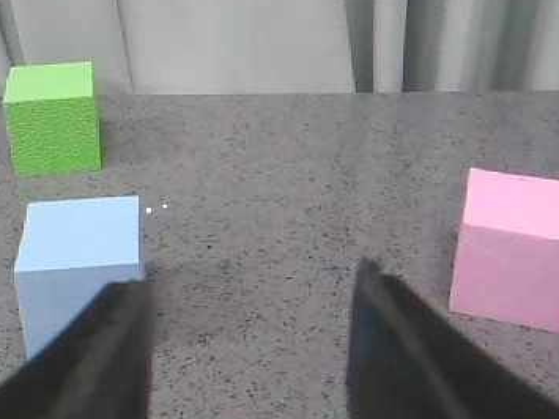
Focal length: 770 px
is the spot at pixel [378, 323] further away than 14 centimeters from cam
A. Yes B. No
B
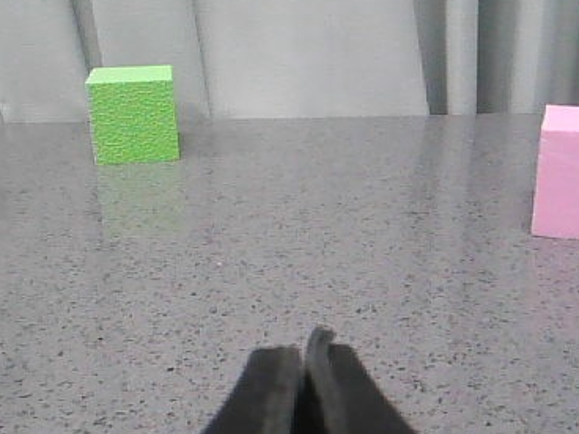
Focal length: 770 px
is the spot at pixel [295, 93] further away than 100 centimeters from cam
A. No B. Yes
A
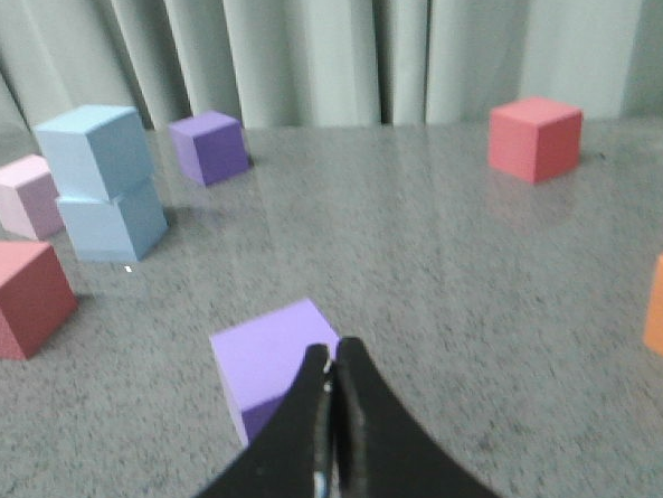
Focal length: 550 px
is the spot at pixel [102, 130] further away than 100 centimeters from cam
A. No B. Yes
A
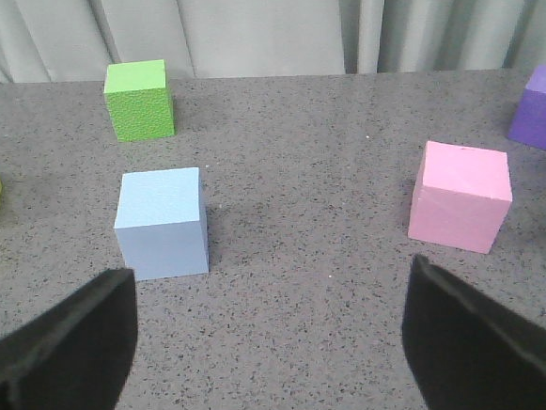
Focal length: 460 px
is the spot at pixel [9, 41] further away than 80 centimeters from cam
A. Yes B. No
B
